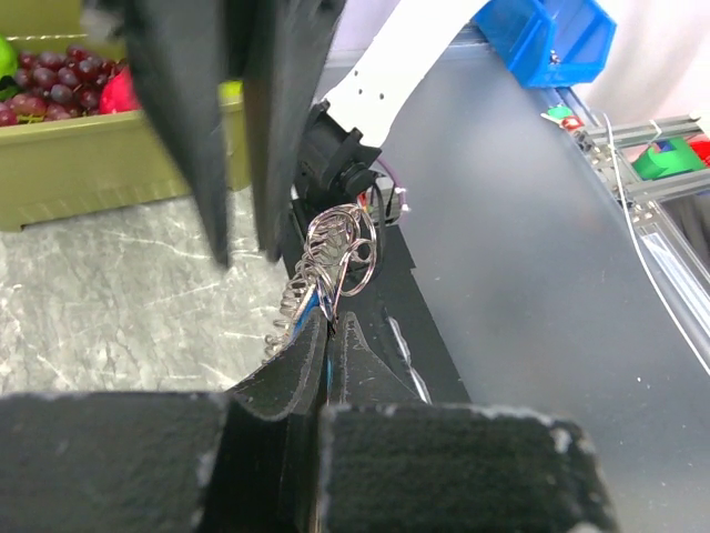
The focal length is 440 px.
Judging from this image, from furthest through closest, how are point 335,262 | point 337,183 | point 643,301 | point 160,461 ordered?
point 643,301 → point 337,183 → point 335,262 → point 160,461

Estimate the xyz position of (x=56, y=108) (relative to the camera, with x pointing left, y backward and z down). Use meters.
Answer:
(0.336, -0.485, -0.182)

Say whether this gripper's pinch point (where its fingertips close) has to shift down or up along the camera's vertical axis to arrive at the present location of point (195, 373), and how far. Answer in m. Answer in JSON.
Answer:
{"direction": "down", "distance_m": 0.091}

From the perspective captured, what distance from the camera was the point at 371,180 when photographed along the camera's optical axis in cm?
47.5

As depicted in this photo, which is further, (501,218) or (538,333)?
(501,218)

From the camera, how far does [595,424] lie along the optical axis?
50.8 centimetres

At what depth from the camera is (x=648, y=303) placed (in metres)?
0.61

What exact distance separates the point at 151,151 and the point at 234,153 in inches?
3.71

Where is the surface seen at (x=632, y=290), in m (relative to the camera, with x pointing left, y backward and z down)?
(-0.397, -0.612, 0.030)

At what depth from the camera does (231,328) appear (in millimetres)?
480

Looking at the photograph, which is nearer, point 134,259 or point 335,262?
point 335,262

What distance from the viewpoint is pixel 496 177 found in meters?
0.66

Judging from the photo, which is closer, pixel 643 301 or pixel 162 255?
pixel 162 255

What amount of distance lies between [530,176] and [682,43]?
0.86 m

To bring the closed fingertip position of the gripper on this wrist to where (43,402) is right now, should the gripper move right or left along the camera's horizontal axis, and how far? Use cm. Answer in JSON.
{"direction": "left", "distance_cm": 1.9}

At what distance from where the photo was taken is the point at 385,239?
53.7 centimetres

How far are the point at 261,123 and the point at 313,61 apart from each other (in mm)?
25

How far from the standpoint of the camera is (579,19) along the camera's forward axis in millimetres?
774

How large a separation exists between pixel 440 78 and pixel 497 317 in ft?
1.42

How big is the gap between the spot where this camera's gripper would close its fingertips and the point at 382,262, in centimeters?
39.3

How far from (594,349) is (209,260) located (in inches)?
19.47

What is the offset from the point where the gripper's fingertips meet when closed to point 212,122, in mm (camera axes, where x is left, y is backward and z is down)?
(34, 27, -59)

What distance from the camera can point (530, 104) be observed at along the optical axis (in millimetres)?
756

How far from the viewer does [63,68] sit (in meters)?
0.48

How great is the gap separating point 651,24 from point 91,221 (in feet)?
4.35

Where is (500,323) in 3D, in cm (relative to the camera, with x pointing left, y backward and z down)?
(-18.5, -54.5, 6.8)

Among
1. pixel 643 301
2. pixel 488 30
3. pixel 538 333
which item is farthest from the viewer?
pixel 488 30
